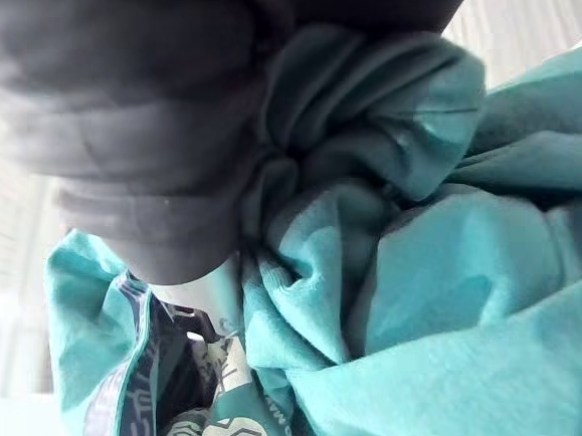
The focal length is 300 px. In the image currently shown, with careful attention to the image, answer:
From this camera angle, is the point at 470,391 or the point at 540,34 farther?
the point at 540,34

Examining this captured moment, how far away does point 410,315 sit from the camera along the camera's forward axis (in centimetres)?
6.3

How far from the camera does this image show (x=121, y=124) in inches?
1.74

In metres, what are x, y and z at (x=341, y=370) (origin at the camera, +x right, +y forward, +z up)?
(0.010, 0.063, -0.032)

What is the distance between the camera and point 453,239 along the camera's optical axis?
6.4 cm

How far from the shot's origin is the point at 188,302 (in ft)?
0.236

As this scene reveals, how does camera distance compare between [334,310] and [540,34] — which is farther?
[540,34]

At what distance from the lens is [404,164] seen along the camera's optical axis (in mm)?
66

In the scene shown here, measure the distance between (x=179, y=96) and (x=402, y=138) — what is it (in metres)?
0.044

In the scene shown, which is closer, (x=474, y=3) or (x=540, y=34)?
(x=540, y=34)

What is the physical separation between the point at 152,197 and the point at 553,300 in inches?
2.83

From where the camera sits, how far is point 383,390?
5.9cm

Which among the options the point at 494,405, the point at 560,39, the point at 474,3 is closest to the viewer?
the point at 494,405

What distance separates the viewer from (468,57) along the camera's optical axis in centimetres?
6.9

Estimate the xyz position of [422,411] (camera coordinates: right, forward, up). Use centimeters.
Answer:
(2.4, 5.6, -3.6)

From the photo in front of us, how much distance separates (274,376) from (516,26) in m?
1.185

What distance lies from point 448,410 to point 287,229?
0.146 ft

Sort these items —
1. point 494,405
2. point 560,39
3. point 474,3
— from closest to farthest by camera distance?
point 494,405 < point 560,39 < point 474,3

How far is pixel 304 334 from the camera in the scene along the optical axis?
0.061 meters

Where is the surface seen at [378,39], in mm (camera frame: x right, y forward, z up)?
(16, 58, 32)

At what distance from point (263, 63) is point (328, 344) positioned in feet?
0.171

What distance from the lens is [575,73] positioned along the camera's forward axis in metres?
0.079
